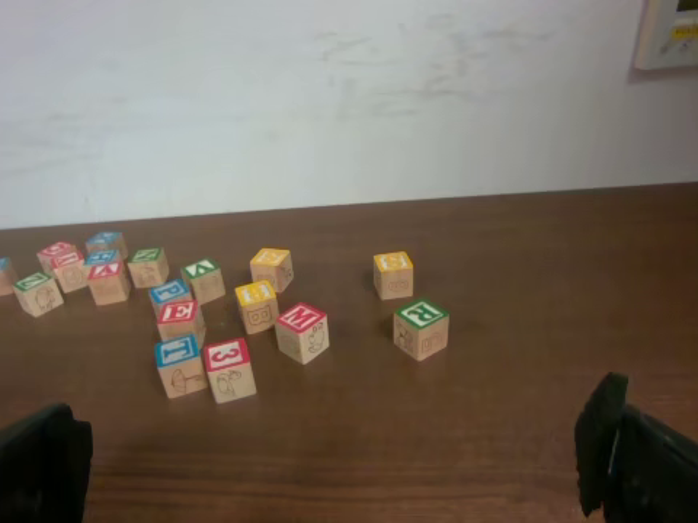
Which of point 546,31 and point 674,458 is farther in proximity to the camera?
point 546,31

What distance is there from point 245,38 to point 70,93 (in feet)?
0.747

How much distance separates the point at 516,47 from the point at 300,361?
422mm

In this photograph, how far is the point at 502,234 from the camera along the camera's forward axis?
0.533 metres

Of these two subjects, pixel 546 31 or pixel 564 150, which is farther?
pixel 564 150

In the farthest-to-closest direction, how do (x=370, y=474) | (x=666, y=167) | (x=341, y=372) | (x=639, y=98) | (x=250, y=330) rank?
(x=666, y=167) → (x=639, y=98) → (x=250, y=330) → (x=341, y=372) → (x=370, y=474)

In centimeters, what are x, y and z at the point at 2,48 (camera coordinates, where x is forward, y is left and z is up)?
(51.7, 40.8, 25.1)

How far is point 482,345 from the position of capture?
37.4cm

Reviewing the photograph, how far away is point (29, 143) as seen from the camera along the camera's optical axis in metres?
0.572

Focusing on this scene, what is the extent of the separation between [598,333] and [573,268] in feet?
0.328

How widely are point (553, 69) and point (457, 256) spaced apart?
24.8 centimetres

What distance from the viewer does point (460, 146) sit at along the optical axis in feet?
1.937

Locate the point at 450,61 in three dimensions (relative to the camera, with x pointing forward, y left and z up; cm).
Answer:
(54.1, -11.3, 22.6)

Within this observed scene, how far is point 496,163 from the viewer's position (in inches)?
23.78

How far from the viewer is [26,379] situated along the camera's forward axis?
358 mm

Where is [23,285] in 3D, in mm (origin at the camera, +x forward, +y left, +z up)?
(434, 318, -23)

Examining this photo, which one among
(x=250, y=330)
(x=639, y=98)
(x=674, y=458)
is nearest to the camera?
(x=674, y=458)

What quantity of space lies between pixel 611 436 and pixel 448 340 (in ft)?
0.977

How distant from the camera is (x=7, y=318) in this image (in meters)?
0.436

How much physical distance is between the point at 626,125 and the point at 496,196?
164 millimetres

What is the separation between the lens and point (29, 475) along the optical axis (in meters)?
0.071

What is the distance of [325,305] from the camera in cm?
43.1

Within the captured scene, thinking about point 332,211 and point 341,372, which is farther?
point 332,211
